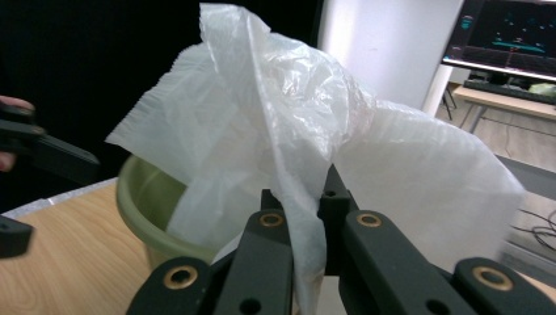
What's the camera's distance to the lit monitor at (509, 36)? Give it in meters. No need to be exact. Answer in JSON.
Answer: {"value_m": 1.4}
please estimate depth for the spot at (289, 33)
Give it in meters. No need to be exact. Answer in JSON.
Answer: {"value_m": 1.5}
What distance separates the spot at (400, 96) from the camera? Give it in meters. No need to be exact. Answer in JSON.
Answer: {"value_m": 1.7}
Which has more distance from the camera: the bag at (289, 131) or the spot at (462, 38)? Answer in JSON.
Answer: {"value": "spot at (462, 38)"}
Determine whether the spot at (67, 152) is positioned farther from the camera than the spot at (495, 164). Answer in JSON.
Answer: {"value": true}
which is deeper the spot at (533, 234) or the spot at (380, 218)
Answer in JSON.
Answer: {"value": "spot at (533, 234)"}
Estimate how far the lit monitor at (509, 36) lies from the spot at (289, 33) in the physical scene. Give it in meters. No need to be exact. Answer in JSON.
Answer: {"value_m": 1.1}
